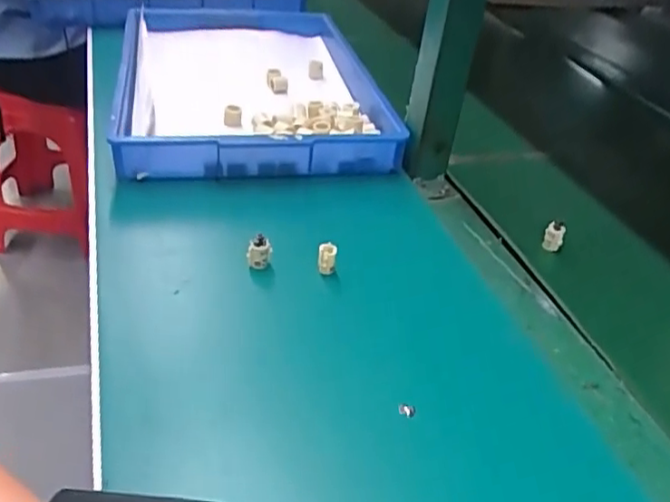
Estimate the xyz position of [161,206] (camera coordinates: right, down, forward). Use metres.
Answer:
(-0.165, -0.043, 0.600)

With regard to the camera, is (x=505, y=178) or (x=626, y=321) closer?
(x=505, y=178)

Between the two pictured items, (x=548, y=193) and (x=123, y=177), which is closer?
(x=123, y=177)

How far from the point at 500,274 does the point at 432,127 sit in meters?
0.177

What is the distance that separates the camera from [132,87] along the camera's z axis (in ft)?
2.376

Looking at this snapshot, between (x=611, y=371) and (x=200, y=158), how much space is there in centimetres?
39.7

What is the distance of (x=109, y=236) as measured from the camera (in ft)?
1.983

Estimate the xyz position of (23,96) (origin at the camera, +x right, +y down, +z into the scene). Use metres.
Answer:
(-0.832, -0.412, 1.681)

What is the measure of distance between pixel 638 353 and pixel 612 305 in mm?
122

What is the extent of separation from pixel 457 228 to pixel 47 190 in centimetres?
192.1

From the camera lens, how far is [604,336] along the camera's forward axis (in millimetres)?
1097

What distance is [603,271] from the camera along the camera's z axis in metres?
1.019

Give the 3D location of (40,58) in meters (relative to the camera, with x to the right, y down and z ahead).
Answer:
(-0.715, -0.468, 1.532)

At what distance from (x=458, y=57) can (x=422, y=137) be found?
8.4cm

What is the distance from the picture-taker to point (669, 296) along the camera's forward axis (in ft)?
3.437

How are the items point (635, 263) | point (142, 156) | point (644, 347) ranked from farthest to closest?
point (644, 347)
point (635, 263)
point (142, 156)

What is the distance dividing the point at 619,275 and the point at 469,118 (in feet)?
1.342

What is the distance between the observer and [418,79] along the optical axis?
26.22 inches

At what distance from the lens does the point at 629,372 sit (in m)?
1.133

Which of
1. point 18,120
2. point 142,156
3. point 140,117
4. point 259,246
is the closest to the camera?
point 259,246

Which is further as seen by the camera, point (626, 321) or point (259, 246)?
point (626, 321)

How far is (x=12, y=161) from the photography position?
2029 millimetres

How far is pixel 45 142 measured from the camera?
1853 millimetres
